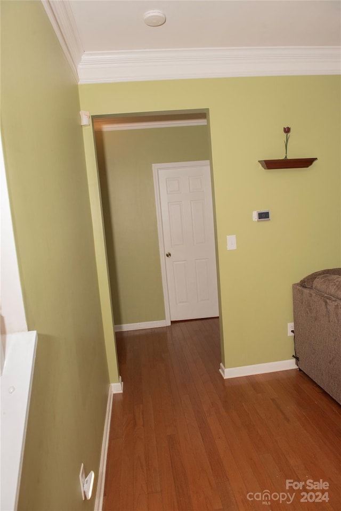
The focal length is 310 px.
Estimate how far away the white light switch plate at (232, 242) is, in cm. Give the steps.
Endpoints: (231, 235), (231, 250)
Actual span ≈ 12.9 cm
Span in the image = 250 − 235 = 15 px
Distance = focal length × actual span / span in the image = 310 × 12.9 / 15 = 266.6 cm
